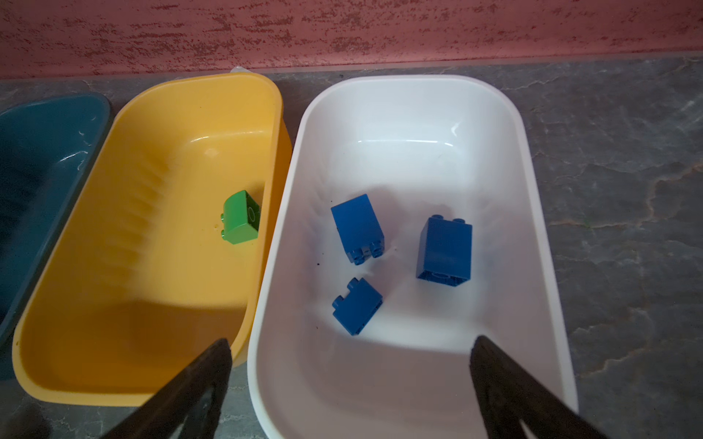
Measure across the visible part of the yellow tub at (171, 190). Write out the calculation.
Actual span ≈ 24.5 cm
Edges: (117, 406), (189, 78)
Span in pixels = √((189 − 117)² + (406 − 78)²) = 336 px
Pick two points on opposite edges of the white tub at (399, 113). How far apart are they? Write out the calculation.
Actual span ≈ 16.4 cm
Edges: (269, 256), (551, 256)
Span in pixels = 551 − 269 = 282 px
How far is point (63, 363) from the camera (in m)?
0.16
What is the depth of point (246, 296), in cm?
21.2
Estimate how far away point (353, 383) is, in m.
0.18
